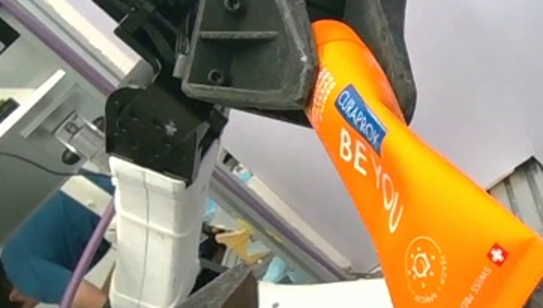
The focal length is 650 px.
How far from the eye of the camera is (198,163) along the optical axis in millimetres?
416

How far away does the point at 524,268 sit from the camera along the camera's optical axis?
113mm

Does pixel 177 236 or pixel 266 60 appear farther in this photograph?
pixel 177 236

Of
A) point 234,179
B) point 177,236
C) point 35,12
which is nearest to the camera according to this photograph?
point 177,236

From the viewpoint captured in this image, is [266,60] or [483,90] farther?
[483,90]

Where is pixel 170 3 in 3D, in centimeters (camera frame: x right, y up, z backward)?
(-5.0, 7.6, -35.2)

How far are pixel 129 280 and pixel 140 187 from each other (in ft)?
0.35

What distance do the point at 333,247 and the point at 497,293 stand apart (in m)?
0.74

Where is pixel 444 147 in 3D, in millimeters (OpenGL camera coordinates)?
(208, 8, -762)

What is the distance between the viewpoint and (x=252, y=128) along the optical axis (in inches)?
30.56

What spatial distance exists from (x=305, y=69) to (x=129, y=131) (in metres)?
0.22

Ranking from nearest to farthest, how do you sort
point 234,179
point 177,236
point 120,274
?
point 177,236
point 120,274
point 234,179

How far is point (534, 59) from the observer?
2.253 ft

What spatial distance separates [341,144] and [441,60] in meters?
0.56

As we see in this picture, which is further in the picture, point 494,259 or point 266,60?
point 266,60

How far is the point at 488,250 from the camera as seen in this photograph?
4.68 inches

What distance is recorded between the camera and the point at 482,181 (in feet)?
2.55

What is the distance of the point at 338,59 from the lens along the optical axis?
0.660ft

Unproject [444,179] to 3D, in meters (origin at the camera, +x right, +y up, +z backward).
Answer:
(0.037, -0.005, -0.136)

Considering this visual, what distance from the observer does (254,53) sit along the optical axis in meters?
0.24

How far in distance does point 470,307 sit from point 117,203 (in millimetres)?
371

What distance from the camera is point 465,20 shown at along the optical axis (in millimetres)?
679

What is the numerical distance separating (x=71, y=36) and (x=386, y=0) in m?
0.54
